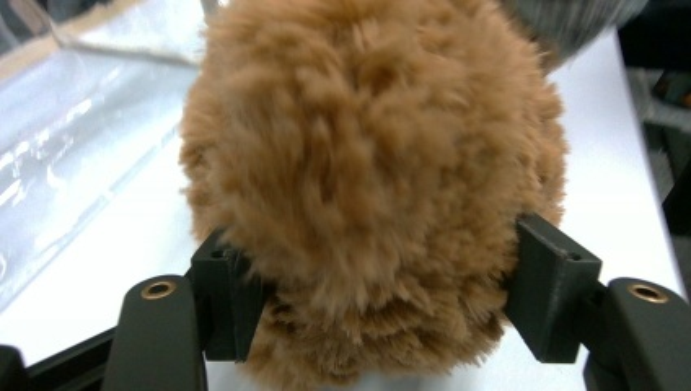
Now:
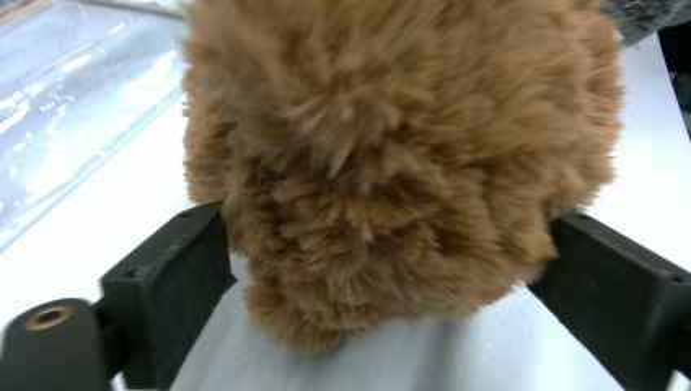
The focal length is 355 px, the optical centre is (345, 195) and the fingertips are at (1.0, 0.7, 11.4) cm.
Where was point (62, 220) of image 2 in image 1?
[61, 271]
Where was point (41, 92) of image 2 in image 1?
[42, 141]
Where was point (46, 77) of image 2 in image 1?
[46, 126]
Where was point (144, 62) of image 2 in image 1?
[140, 105]
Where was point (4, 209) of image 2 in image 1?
[6, 265]
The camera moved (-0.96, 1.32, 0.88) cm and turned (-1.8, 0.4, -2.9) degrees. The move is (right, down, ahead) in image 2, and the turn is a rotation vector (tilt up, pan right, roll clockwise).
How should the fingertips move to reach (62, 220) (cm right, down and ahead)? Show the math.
Same point in image 1: (61, 271)
Lens distortion: small
With the camera's turn undone = (61, 271) rotated by (1.8, -0.4, 2.9) degrees = (55, 245)
Shift in y = 245 − 220 = 25 px
Pixels from centre = 245 − 195 = 50 px
Depth = (focal length × move down − pixels from centre × move ahead) / shift = (355 × 1.32 − 50 × 0.88) / 25 = (468.6 − 44) / 25 = 424.6 / 25 = 17.0 cm
Right of the camera = (x − centre x) × depth / focal length = (62 − 345) × 17.0 / 355 = -13.6 cm
Down from the camera = (y − centre y) × depth / focal length = (220 − 195) × 17.0 / 355 = 1.2 cm
From the fingertips = (right, down, depth) − fingertips = (-13.6, 1.2, 17.0) − (1.0, 0.7, 11.4) = (-14.6, 0.5, 5.6) cm
Between the fingers? no
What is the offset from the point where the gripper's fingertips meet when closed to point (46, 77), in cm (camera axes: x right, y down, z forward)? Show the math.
Same point in image 1: (46, 126)
Lens distortion: small
With the camera's turn undone = (46, 126) rotated by (1.8, -0.4, 2.9) degrees = (44, 99)
Shift in y = 99 − 77 = 22 px
Pixels from centre = 99 − 195 = -96 px
Depth = (focal length × move down − pixels from centre × move ahead) / shift = (355 × 1.32 − (-96) × 0.88) / 22 = (468.6 − (-84.48)) / 22 = 553.08 / 22 = 25.1 cm
Right of the camera ≈ -21.4 cm
Down from the camera ≈ -8.5 cm
From the fingertips = (right, down, depth) − fingertips = (-21.4, -8.5, 25.1) − (1.0, 0.7, 11.4) = (-22.4, -9.2, 13.7) cm
Between the fingers? no
